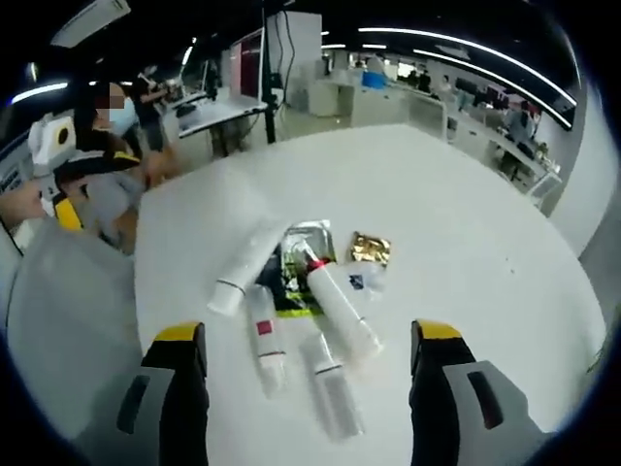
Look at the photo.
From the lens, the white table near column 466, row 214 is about 376 mm away.
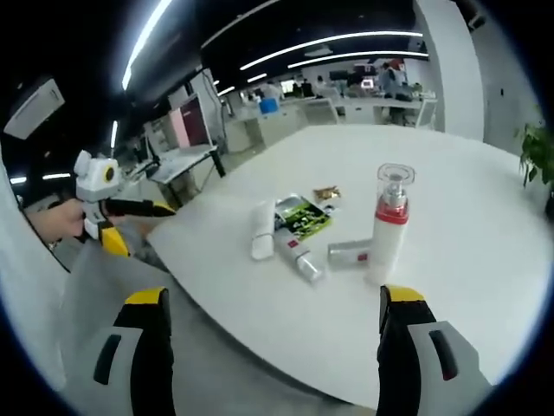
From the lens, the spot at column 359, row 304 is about 207 mm away.
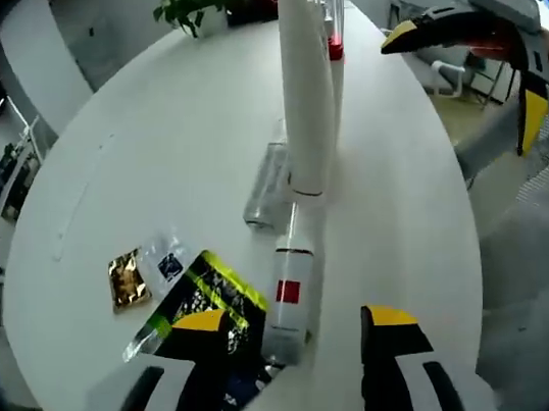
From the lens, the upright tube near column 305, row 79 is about 78 mm away.
